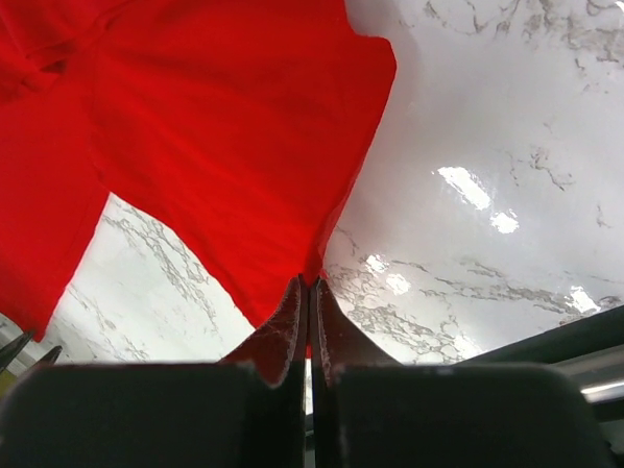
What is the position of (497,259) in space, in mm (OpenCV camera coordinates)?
(80, 11, 174)

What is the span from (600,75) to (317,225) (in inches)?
4.89

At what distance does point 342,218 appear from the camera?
0.20 m

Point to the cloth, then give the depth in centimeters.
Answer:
(223, 136), 19.2 centimeters

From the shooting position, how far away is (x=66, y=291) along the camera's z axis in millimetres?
378

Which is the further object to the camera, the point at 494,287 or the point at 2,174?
the point at 2,174

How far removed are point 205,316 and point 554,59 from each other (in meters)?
0.26

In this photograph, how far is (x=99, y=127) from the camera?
0.22 meters

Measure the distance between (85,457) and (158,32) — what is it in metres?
0.18

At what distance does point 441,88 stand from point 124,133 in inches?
6.45

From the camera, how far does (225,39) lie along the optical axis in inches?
6.38

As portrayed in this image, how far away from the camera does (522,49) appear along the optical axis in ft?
0.42

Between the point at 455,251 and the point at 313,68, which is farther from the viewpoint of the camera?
the point at 455,251

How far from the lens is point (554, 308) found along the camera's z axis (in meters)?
0.18

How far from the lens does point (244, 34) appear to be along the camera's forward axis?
0.518 feet

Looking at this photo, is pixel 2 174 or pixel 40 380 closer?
pixel 40 380

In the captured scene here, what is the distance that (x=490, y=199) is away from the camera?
0.526 ft

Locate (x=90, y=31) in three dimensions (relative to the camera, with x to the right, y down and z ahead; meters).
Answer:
(-0.101, -0.092, 0.184)
